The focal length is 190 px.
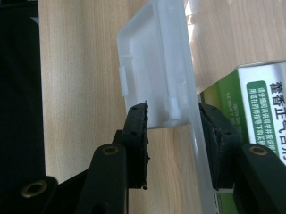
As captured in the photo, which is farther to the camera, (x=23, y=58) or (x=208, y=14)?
(x=23, y=58)

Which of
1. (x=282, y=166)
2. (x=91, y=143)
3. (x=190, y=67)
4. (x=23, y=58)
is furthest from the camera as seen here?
(x=23, y=58)

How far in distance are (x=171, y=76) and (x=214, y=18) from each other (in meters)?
0.14

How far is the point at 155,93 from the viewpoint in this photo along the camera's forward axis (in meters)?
0.09

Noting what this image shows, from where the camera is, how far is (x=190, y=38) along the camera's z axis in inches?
7.28

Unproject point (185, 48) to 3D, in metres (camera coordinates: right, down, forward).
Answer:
(0.019, -0.025, 0.083)

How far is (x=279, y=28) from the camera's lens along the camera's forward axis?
18.2 cm

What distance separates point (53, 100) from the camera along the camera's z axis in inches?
7.23

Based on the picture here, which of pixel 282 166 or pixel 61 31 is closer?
pixel 282 166

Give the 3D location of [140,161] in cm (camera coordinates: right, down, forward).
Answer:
(-0.1, 2.2, 7.7)

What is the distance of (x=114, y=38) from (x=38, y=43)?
145 millimetres

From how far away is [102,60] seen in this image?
186 mm

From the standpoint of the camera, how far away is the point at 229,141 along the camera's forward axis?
6.7 centimetres

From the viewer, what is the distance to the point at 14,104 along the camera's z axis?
0.24 m

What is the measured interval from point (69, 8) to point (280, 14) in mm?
209

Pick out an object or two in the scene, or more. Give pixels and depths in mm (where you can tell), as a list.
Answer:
- white latch (155, 67)
- green-and-white carton (279, 116): 80 mm

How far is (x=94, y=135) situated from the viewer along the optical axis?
0.586 feet

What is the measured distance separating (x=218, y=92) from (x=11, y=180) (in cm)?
25.0
